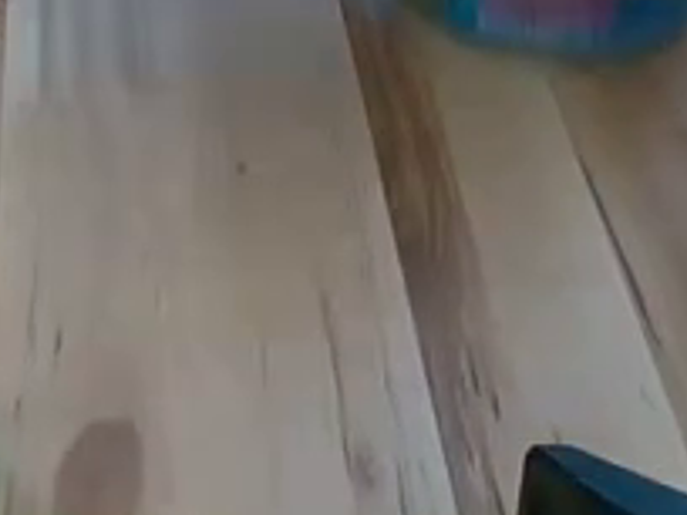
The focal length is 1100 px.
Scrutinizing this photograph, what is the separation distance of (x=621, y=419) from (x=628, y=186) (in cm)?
5.9

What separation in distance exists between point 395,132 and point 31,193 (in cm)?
8.6

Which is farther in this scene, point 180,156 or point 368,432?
point 180,156

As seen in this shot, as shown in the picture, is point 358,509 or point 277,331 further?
point 277,331

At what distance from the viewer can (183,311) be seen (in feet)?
0.75

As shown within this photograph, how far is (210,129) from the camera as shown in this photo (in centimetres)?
26.0

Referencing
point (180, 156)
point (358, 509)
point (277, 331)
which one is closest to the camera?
point (358, 509)

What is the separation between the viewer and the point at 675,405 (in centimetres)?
21.9

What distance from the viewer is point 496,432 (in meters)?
0.21

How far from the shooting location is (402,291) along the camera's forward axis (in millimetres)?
233

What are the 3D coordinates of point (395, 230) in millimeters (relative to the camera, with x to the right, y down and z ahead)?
(10, -6, 243)

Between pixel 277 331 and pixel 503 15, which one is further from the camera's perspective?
pixel 503 15

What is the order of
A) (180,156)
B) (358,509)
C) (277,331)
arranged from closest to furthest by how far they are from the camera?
1. (358,509)
2. (277,331)
3. (180,156)

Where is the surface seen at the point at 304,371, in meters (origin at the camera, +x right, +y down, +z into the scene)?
(-0.008, 0.023, 0.220)

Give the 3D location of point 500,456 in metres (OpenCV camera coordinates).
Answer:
(0.028, 0.037, 0.210)

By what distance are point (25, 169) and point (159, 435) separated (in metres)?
0.08

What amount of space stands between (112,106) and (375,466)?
0.11 m

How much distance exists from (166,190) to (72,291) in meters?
0.03

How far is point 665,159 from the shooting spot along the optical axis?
258 mm

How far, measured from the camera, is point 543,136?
262 mm

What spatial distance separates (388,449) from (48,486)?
2.57 inches

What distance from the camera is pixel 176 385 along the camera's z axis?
0.712 feet

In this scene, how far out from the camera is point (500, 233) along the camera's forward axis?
0.24m
